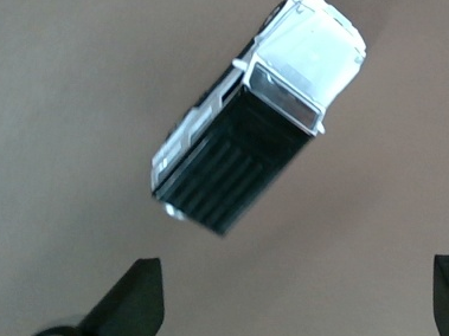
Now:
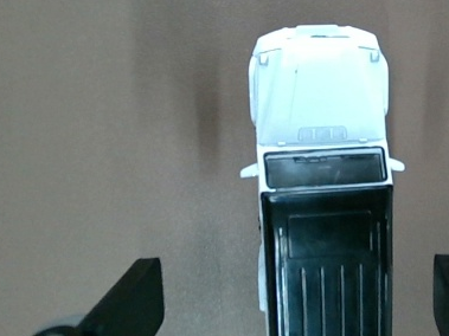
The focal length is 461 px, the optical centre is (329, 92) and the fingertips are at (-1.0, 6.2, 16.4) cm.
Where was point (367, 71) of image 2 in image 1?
[348, 64]
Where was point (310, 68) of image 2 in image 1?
[321, 36]
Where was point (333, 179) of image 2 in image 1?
[285, 107]
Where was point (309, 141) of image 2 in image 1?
[286, 76]
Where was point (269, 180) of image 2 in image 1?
[250, 79]
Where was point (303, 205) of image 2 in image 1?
[261, 108]
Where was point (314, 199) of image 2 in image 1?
[269, 109]
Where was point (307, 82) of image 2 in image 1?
[312, 42]
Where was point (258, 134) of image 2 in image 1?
[259, 49]
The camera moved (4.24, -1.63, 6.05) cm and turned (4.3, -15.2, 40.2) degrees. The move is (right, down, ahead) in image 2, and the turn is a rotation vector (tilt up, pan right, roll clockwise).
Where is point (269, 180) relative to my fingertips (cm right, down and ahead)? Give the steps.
Match in image 1: (250, 79)
Lens distortion: small
Corrected for the turn = (250, 79) rotated by (-4.3, 15.2, -40.2) degrees = (385, 124)
Disparity in x = 385 - 269 = 116 px
Pixels from centre = 385 - 329 = 56 px
Depth = (focal length * move right - pixels from centre * move ahead) / disparity = (461 * 4.24 - 56 * 6.05) / 116 = (1954.64 - 338.8) / 116 = 1615.84 / 116 = 13.9 cm
Right of the camera = (x - centre x) * depth / focal length = (269 - 329) * 13.9 / 461 = -1.8 cm
Down from the camera = (y - centre y) * depth / focal length = (180 - 92) * 13.9 / 461 = 2.7 cm
From the fingertips = (right, down, depth) - fingertips = (-1.8, 2.7, 13.9) - (-1.0, 6.2, 16.4) = (-0.8, -3.5, -2.5) cm
Between the fingers? no
